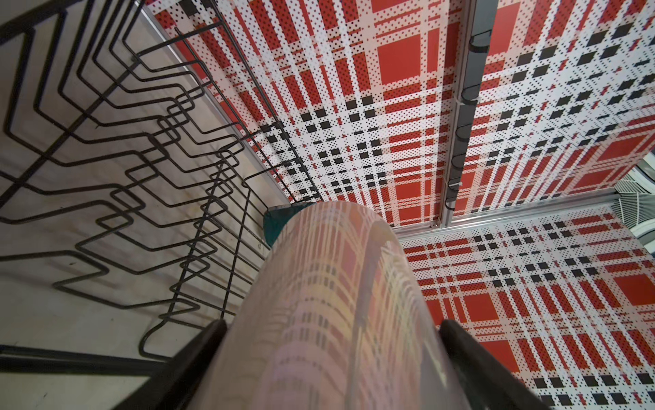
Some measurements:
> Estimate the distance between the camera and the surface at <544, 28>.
approx. 365 millimetres
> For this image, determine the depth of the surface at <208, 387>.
approx. 62 millimetres
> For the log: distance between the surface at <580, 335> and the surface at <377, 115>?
approx. 721 millimetres
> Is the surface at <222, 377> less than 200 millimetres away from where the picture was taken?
yes
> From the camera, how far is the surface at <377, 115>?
approx. 501 millimetres
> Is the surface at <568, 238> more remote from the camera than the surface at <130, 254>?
yes
